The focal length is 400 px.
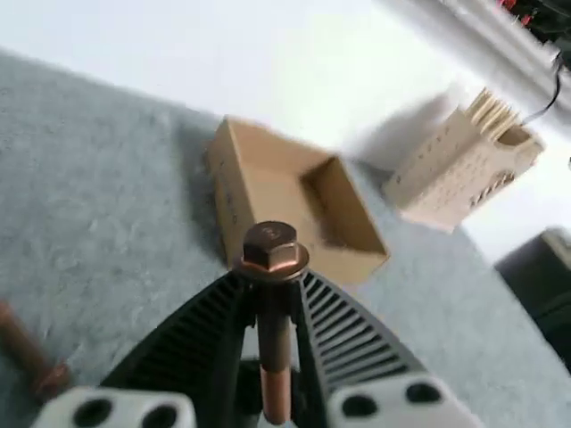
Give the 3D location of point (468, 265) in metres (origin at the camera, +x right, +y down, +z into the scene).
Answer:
(0.270, 0.079, 0.600)

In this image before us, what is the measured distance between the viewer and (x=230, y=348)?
98mm

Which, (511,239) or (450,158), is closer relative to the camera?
(450,158)

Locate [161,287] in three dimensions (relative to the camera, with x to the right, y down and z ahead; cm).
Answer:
(-8.8, 5.3, 28.6)

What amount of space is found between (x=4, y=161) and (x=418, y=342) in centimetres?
39.2

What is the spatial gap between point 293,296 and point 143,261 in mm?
212

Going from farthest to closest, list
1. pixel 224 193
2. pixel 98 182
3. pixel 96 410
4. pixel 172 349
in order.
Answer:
pixel 224 193 → pixel 98 182 → pixel 172 349 → pixel 96 410

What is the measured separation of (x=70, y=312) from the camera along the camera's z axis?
0.789 feet

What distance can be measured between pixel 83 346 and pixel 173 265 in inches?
3.41

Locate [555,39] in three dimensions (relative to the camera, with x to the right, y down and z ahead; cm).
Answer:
(35.7, -22.9, 53.2)

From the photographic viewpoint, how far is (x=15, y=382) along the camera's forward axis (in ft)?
0.664

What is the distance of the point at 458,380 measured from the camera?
1.323 feet

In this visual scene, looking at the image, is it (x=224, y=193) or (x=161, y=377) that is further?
(x=224, y=193)

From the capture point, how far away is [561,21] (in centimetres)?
51.0

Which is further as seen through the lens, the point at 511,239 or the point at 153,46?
the point at 511,239

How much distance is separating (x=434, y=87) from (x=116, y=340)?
497 mm

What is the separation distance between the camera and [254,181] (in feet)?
1.426

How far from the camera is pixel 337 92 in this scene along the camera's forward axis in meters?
0.506

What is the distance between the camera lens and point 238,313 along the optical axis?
10.7 cm

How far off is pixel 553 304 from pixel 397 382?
1255mm

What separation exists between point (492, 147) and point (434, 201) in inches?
4.03

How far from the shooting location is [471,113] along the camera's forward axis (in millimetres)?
531

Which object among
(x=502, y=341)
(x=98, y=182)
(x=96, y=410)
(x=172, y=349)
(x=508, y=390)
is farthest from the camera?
(x=502, y=341)
